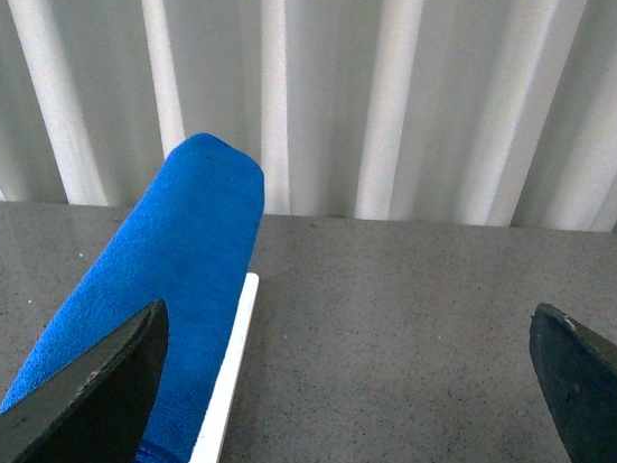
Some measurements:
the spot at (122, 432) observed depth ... 0.08m
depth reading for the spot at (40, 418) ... 0.06m
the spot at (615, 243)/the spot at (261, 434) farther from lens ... The spot at (615, 243)
